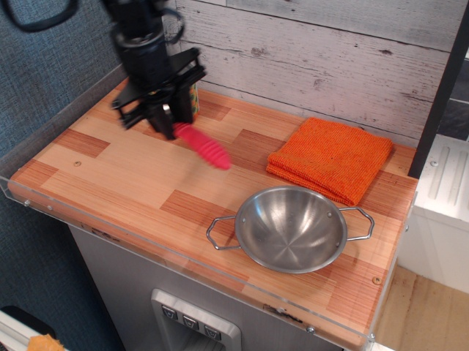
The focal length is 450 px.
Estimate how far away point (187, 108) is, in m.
0.44
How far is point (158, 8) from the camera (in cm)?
36.0
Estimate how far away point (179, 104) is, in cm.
44.0
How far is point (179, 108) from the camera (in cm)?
44.6
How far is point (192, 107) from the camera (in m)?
0.44
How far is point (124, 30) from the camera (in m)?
0.37
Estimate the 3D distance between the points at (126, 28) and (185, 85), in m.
0.08
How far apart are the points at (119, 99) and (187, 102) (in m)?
0.07
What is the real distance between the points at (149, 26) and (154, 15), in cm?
1.3
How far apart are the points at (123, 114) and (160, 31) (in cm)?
8.1
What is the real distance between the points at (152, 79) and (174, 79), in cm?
3.3
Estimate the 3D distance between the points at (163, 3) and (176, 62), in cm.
6.0
